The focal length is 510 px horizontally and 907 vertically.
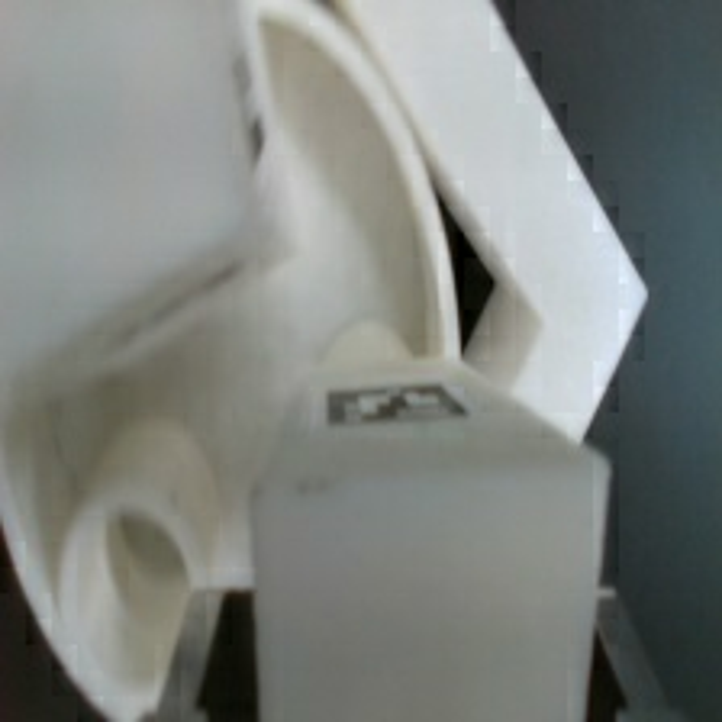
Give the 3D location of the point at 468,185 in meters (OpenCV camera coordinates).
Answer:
(0.023, -0.021, 0.114)

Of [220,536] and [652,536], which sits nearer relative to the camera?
[220,536]

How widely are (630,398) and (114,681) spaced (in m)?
0.15

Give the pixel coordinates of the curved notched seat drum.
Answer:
[169,420]

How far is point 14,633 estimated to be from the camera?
0.477ft

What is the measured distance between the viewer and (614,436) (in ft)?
0.54

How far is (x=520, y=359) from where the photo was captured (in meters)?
0.12

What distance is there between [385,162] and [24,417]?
93 mm

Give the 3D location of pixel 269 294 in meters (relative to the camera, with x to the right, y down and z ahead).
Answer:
(-0.025, -0.009, 0.133)

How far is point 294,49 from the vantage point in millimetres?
119

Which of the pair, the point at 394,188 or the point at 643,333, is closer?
the point at 394,188

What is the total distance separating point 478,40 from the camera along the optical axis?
0.11 meters

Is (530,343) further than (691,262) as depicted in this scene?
No

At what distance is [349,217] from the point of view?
5.15 inches

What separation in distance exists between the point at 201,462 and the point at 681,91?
0.493 ft

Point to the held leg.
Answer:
(423,556)

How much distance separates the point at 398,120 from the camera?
0.369 feet

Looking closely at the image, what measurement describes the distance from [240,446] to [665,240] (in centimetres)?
13.2

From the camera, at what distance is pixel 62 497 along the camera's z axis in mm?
128
